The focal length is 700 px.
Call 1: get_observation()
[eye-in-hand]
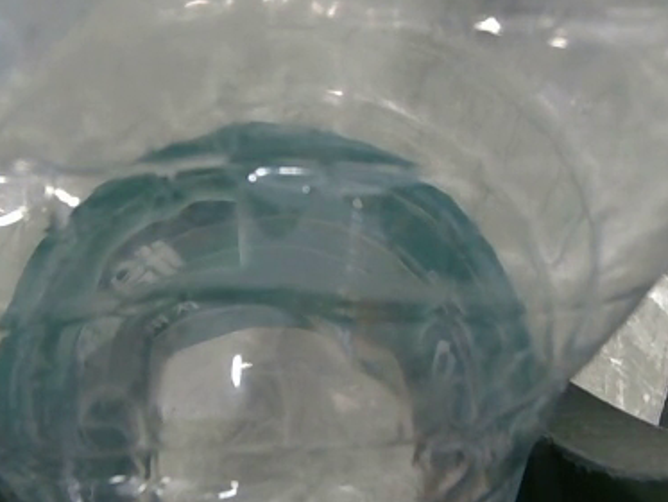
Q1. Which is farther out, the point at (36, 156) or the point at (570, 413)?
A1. the point at (36, 156)

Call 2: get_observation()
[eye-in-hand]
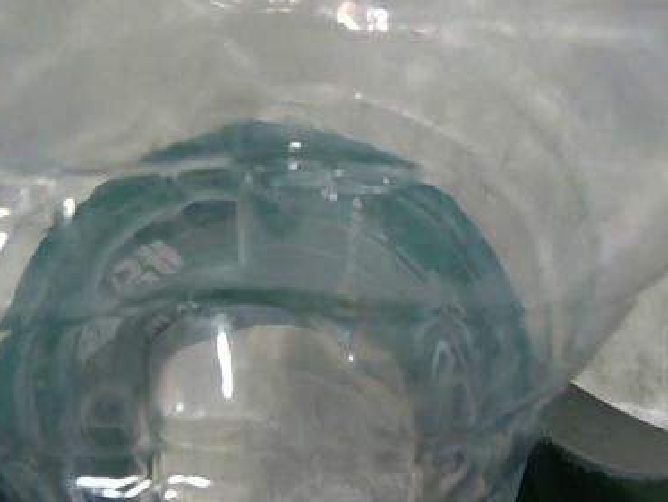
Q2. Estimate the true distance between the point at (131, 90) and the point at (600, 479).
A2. ~24.3 centimeters

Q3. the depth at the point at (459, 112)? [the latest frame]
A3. ~25.7 centimeters

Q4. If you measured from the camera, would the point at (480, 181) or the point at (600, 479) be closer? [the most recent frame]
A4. the point at (600, 479)

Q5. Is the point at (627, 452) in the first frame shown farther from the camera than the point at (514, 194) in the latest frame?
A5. no

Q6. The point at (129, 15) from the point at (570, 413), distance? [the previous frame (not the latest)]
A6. ~24.3 centimeters

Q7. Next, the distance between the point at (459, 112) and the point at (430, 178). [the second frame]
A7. ~3.1 centimeters

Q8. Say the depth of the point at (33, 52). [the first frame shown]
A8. ~27.4 centimeters

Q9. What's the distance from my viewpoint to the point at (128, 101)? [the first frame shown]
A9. ~26.3 centimeters

